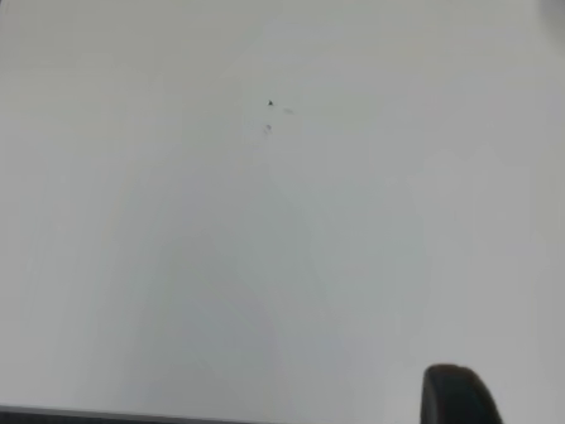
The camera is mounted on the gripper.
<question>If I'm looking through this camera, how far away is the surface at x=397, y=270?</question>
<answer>50.5 centimeters</answer>
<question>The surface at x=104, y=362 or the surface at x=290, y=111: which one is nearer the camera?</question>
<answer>the surface at x=104, y=362</answer>
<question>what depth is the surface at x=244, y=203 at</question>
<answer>52.5 centimeters</answer>
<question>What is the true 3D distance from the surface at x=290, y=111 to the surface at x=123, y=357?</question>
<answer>21.2 centimeters</answer>
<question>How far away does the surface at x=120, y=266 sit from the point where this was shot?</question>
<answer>50.2 centimeters</answer>
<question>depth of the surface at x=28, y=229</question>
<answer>51.4 centimeters</answer>
